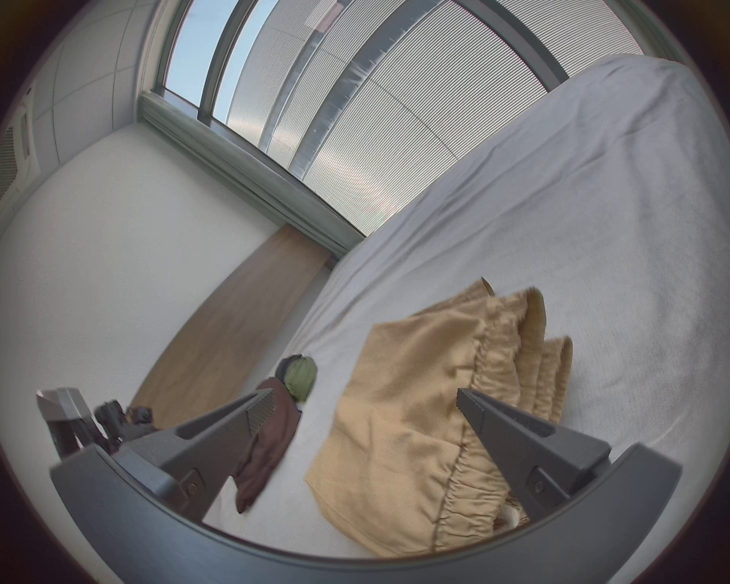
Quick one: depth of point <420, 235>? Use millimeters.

roughly 482mm

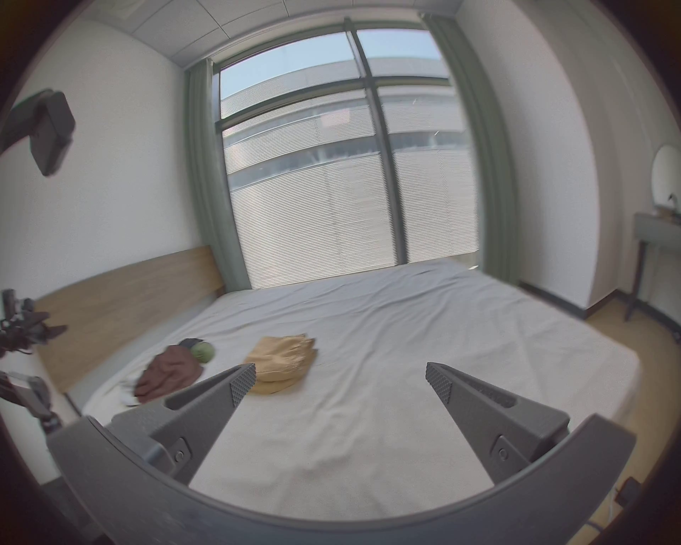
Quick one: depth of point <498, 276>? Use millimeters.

roughly 1323mm

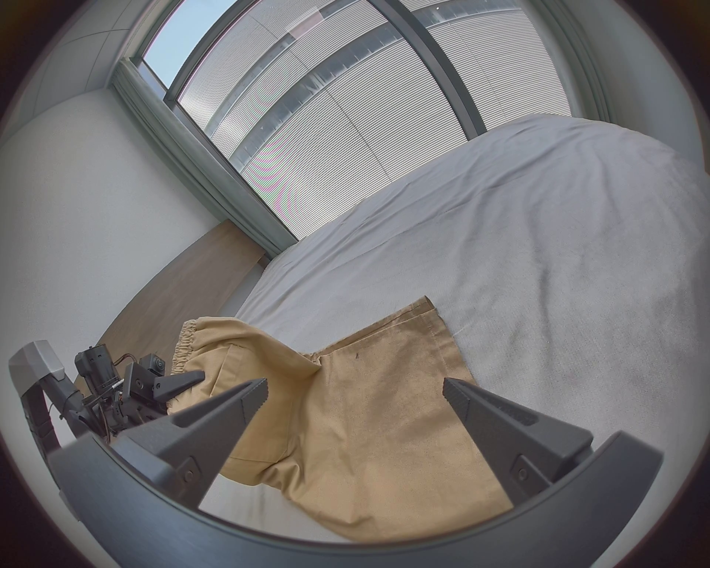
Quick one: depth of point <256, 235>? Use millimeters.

roughly 1275mm

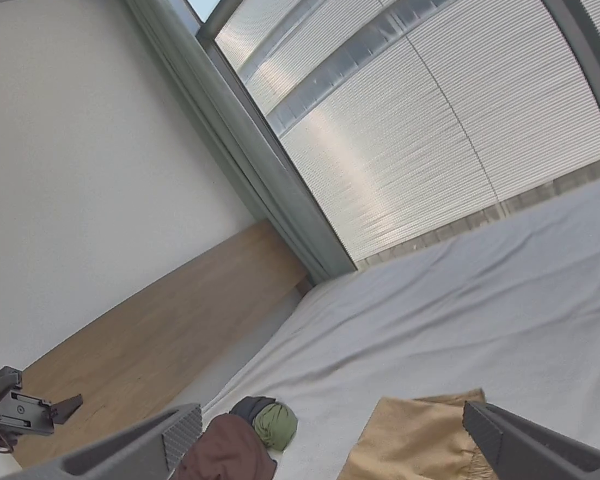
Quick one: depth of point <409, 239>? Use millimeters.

roughly 1313mm

